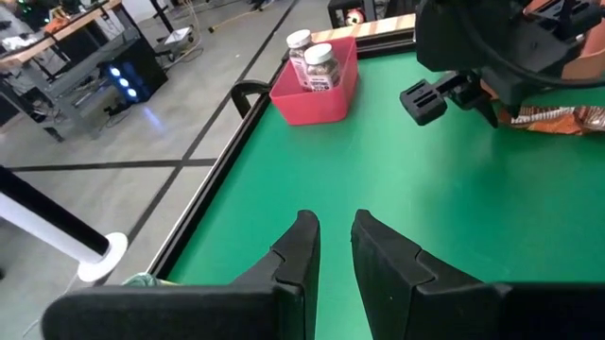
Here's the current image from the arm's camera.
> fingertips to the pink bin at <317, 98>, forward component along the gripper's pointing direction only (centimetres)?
about 41.4 centimetres
